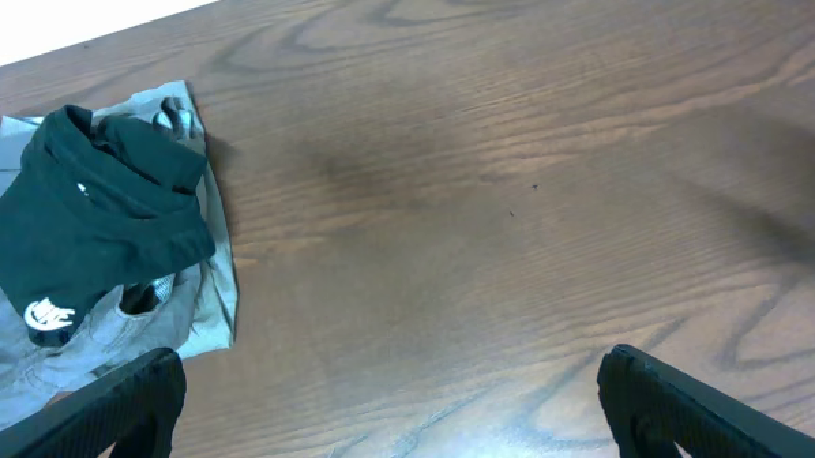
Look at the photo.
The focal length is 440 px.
Q1. Compared with the jaws, is the fabric near x=94, y=226 on the left or the right?
A1. left

